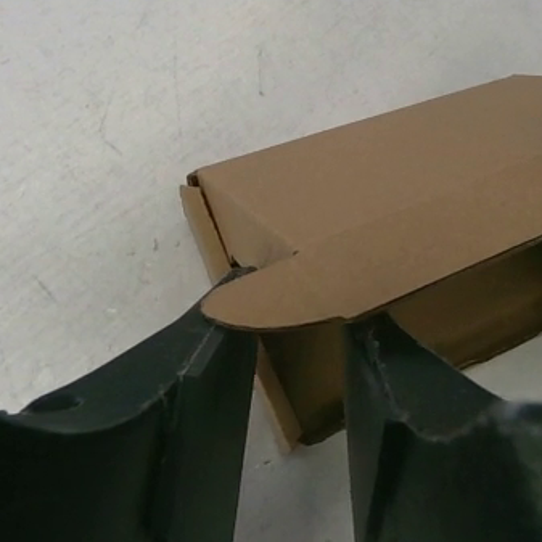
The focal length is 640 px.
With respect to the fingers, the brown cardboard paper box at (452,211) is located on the right.
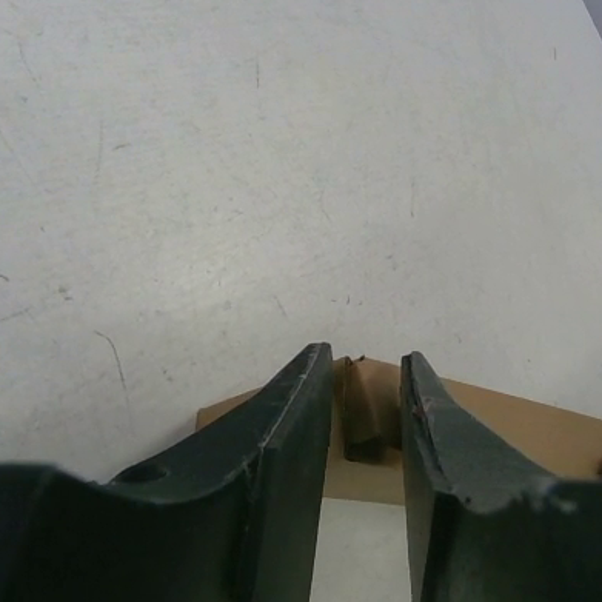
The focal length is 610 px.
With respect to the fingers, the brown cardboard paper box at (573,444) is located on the right.
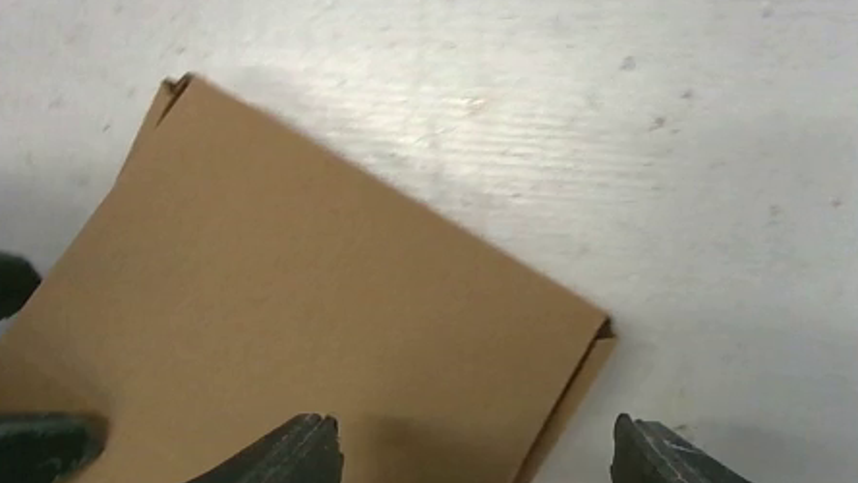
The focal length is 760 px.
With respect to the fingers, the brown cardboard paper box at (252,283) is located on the left.
